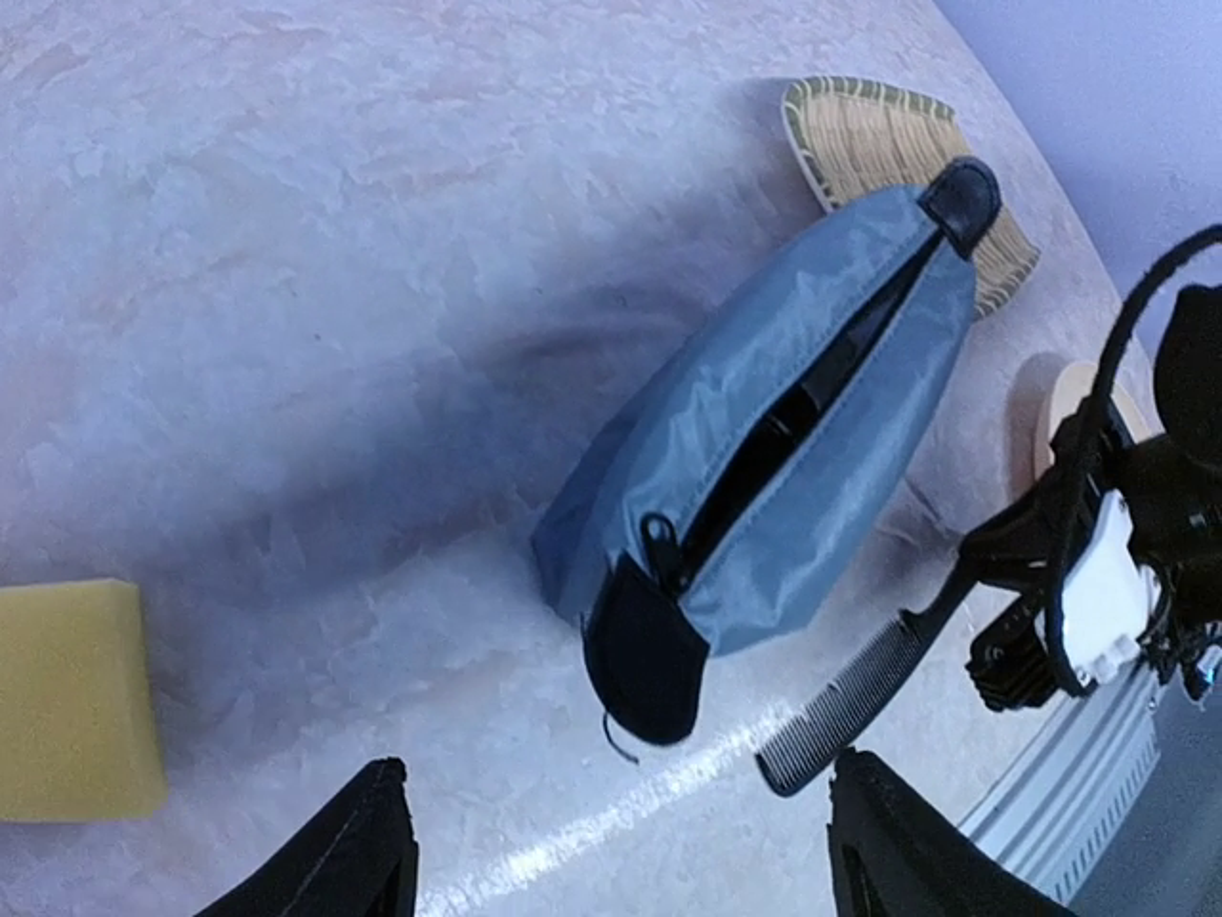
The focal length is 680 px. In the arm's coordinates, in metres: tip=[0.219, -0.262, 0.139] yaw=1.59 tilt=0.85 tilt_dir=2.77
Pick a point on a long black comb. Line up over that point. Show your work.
Long black comb: at (808, 744)
Spot straight below the gripper: (464, 726)
Gap right in the image ≈ 0.142 m
Gap up in the image ≈ -0.017 m
Image right, in the arm's axes = (cos(yaw), sin(yaw)) = (cos(1.59), sin(1.59)) = (-0.019, 1.000)
Image up, in the arm's axes = (-sin(yaw), cos(yaw)) = (-1.000, -0.019)
Move = gap right × image right + gap up × image up = 0.142 × (-0.019, 1.000) + (-0.017) × (-1.000, -0.019) = (0.014, 0.142) m
Goal = tip + move = (0.219, -0.262) + (0.014, 0.142) = (0.233, -0.120) m
Distance to move = √(0.014² + 0.142²) = 0.143 m
Lined up before moving (within 0.02 m)? 0.143 ≥ 0.02, so no
